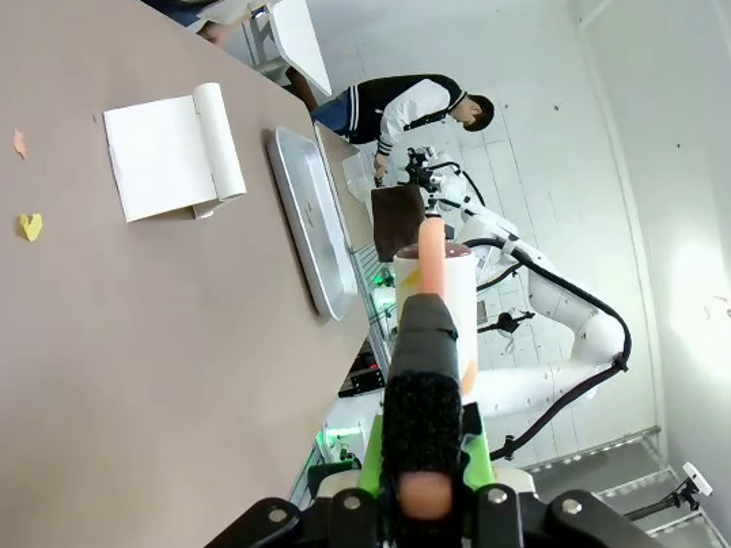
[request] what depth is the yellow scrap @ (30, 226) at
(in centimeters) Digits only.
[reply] 27.1
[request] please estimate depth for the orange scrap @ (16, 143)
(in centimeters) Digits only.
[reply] 26.8
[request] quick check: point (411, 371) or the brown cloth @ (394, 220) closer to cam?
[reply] point (411, 371)
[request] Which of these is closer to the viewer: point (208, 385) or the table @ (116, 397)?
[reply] table @ (116, 397)
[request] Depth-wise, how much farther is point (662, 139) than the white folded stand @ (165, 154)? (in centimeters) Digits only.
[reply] 238.1
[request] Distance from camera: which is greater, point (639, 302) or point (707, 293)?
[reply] point (639, 302)
